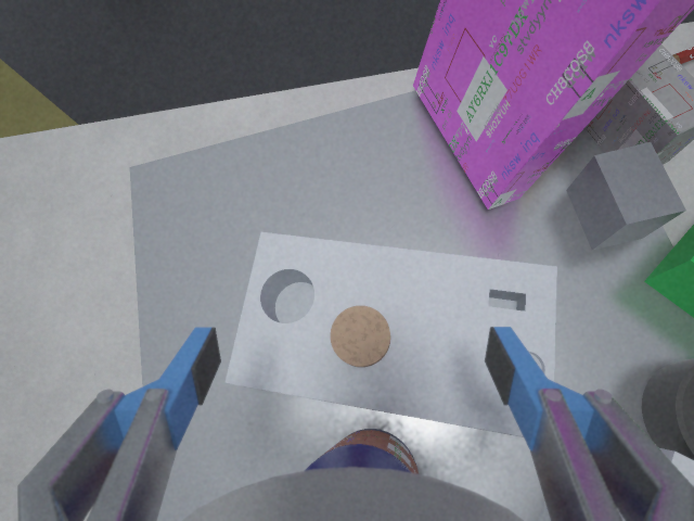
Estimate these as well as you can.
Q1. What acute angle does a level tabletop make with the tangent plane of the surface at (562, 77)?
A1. 76 deg

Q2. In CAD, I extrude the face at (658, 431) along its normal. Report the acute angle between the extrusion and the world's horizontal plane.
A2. 2 deg

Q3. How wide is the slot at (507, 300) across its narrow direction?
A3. 11 millimeters

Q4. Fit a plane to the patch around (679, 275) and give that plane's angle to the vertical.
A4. 0 deg

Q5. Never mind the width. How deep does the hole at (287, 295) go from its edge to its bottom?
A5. 36 millimeters

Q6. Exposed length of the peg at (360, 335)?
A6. 10 millimeters

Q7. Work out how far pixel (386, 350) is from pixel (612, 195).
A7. 177 millimeters

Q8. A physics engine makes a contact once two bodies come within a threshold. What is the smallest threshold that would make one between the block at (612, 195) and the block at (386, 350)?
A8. 50 millimeters

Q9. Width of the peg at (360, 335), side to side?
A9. 37 millimeters

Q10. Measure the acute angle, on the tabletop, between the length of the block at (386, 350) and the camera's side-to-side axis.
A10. 9 deg

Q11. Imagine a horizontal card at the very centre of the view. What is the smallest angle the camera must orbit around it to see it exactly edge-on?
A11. 71 deg

